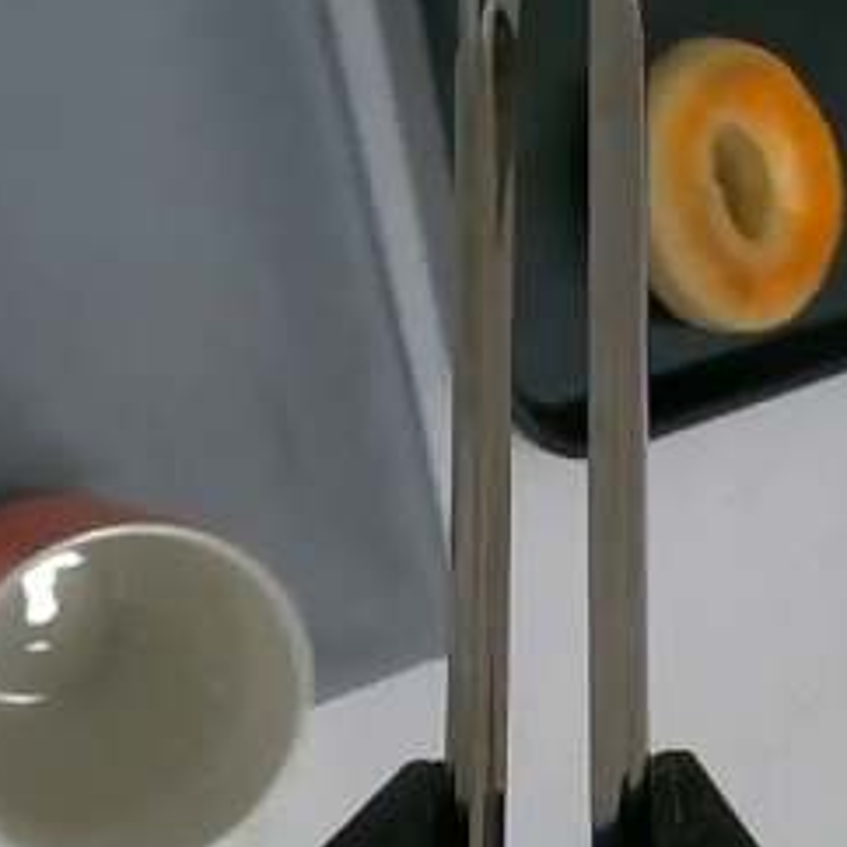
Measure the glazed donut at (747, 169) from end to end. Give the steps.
True size: about 9.2 cm
Opposite edges: (745, 43), (745, 330)
Apparent size = 330 - 43 = 287 px
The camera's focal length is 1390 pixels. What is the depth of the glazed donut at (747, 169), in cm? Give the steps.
Distance from the camera = focal length * true size / apparent size = 1390 * 9.2 / 287 = 44.6 cm
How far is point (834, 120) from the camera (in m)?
0.52
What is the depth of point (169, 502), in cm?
39.9
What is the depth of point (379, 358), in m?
0.42
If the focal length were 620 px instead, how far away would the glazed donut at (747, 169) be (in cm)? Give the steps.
Distance from the camera = focal length * true size / apparent size = 620 * 9.2 / 287 = 19.9 cm
